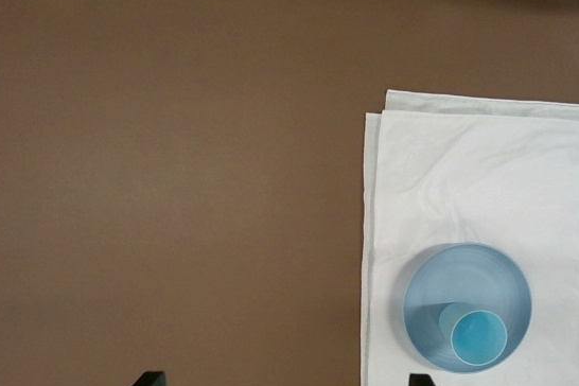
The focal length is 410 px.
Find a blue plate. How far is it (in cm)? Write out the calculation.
Position in the image: (448, 284)
Opposite edges: (467, 244), (467, 372)
Size in pixels = 372 - 244 = 128 px
True size ~ 19.7 cm
Depth = focal length * true size / size in pixels = 410 * 19.7 / 128 = 63.1 cm
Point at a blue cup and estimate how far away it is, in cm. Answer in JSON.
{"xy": [476, 335], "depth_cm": 58.9}
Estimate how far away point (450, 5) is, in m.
0.613
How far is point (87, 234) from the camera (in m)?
0.609
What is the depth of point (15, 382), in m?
0.615
